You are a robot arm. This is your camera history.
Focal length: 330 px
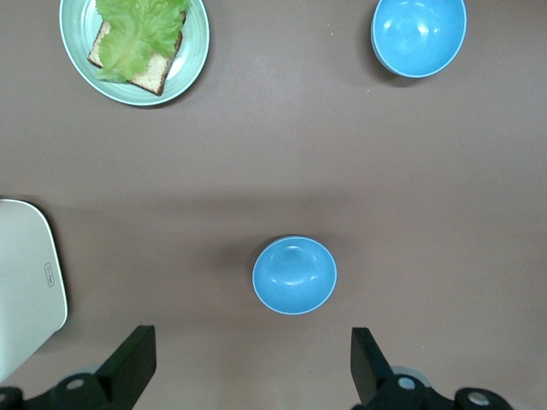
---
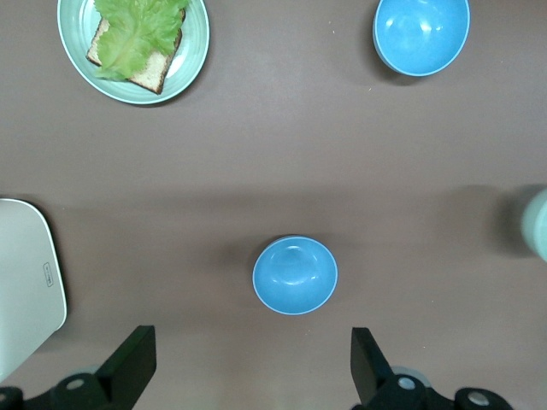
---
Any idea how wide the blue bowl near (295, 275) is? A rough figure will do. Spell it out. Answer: one hundred thirty-seven millimetres
